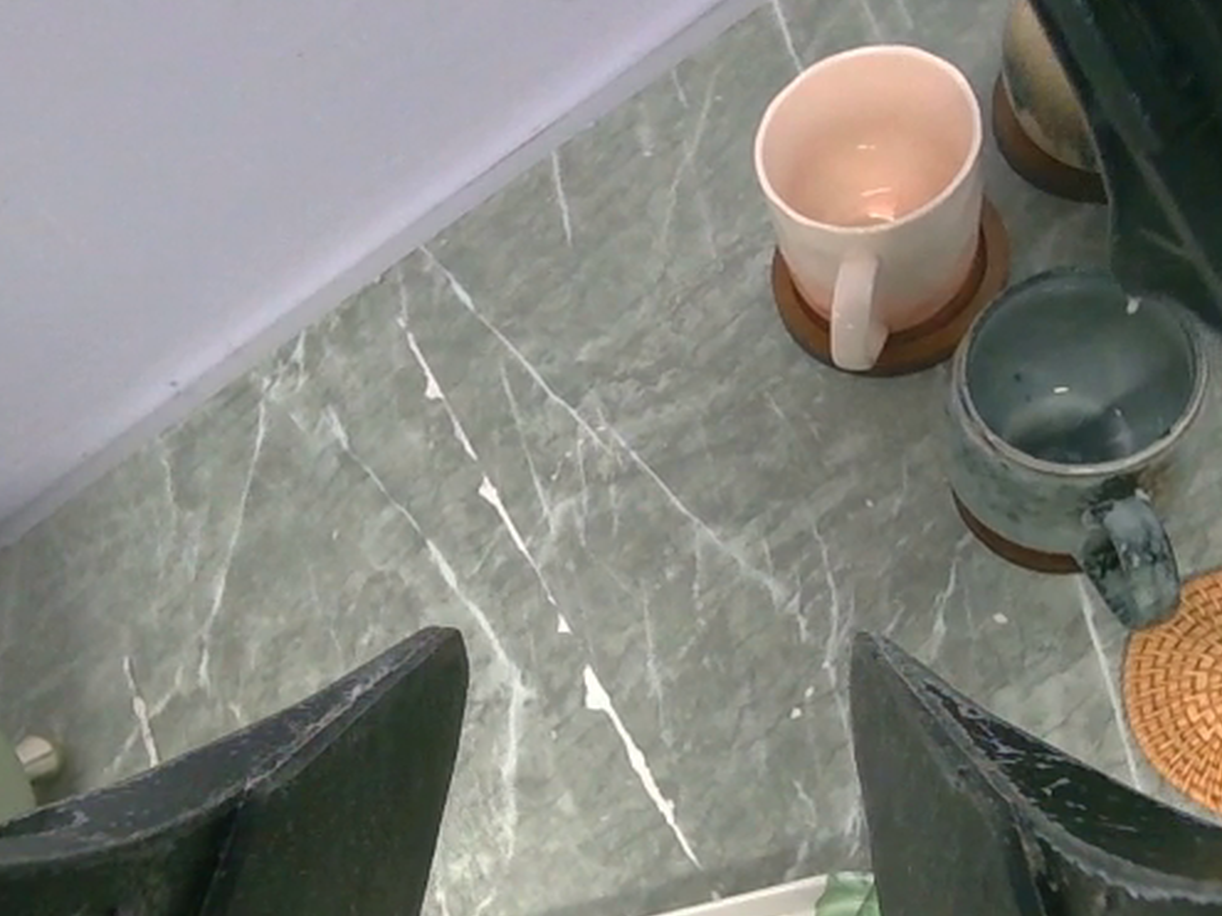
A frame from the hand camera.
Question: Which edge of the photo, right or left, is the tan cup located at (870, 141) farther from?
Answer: left

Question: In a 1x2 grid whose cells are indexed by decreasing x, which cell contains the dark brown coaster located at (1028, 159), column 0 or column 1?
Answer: column 0

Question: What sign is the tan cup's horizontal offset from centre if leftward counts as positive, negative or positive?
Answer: negative

